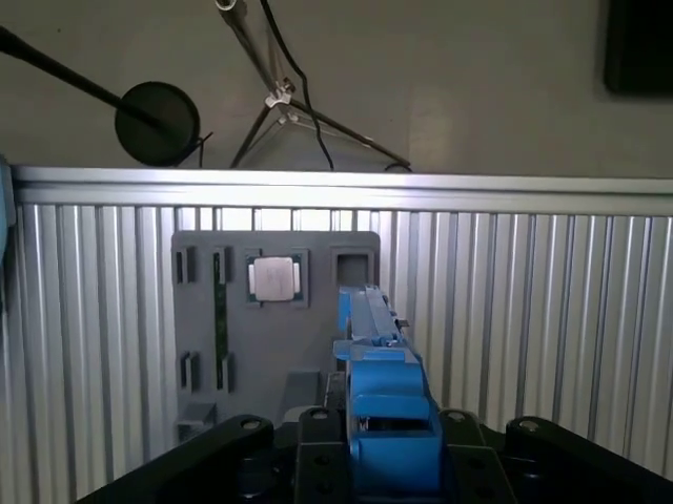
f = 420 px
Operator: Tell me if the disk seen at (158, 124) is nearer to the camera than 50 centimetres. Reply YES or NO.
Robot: NO
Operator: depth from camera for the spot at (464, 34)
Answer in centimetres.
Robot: 117.7
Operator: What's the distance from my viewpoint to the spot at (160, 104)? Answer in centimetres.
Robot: 112.8
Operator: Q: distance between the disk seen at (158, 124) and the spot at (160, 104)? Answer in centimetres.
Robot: 5.5
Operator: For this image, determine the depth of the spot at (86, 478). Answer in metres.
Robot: 0.429
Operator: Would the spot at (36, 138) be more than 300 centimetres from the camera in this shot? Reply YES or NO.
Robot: NO
